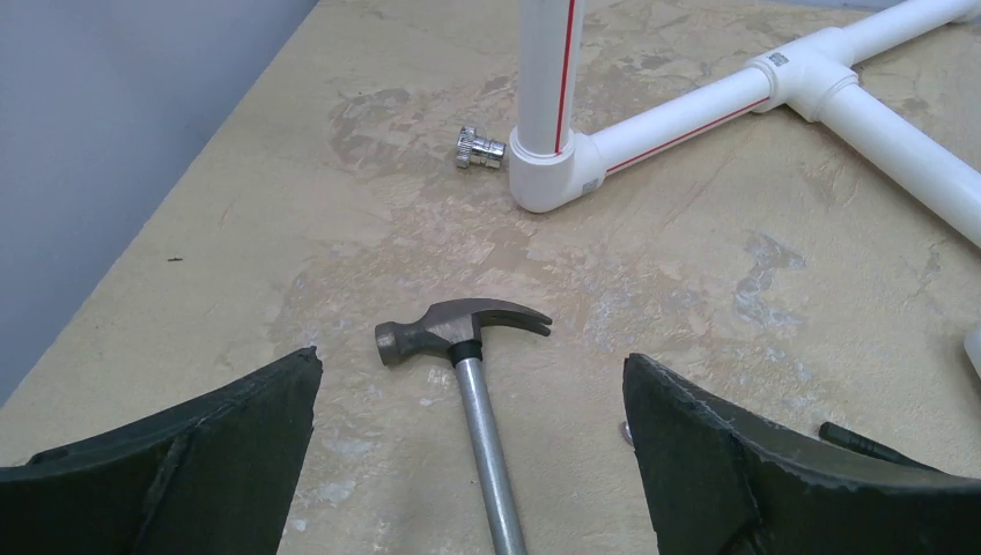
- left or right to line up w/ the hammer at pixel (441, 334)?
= left
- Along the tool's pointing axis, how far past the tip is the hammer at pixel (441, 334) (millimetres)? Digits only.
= 52
